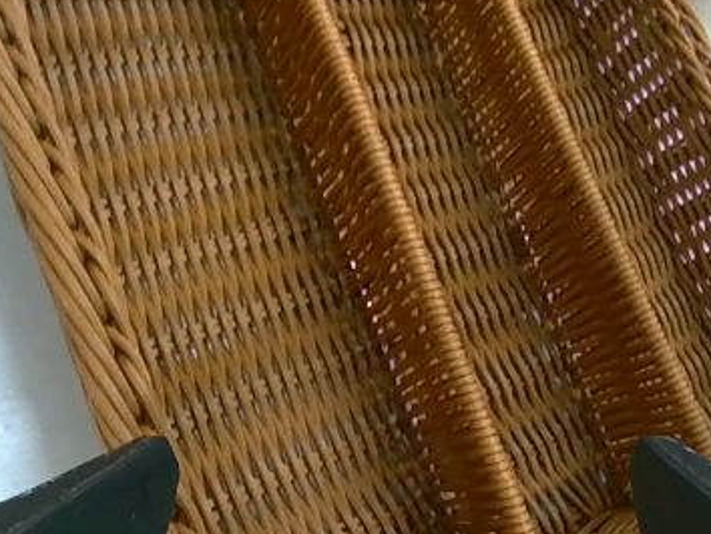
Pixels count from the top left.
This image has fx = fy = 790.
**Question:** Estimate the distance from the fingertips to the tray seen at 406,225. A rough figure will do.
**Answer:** 12cm

